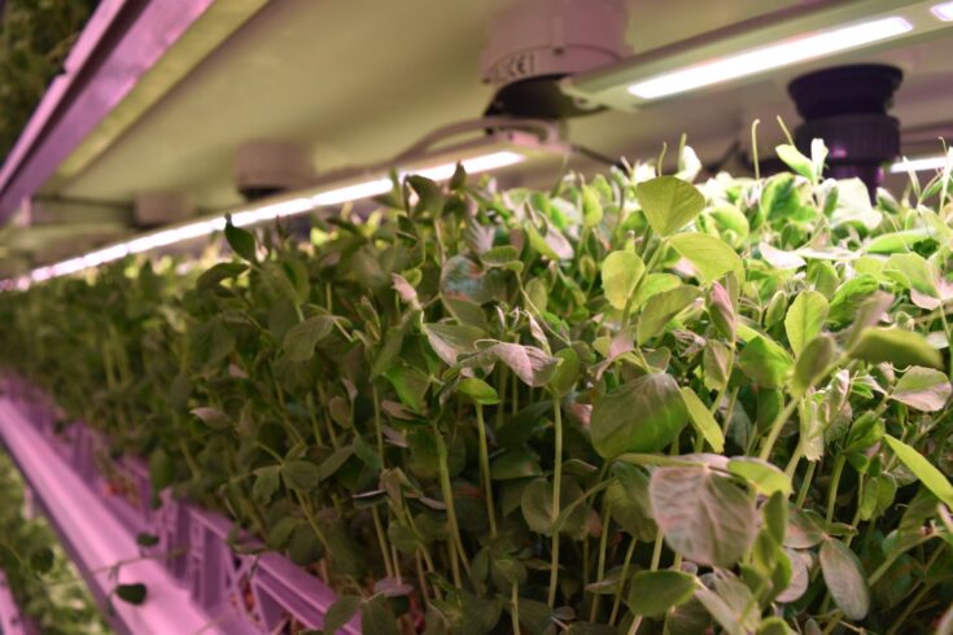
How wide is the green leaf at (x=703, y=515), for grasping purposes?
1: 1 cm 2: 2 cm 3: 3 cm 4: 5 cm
3
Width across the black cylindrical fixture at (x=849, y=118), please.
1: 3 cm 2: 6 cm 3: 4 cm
2
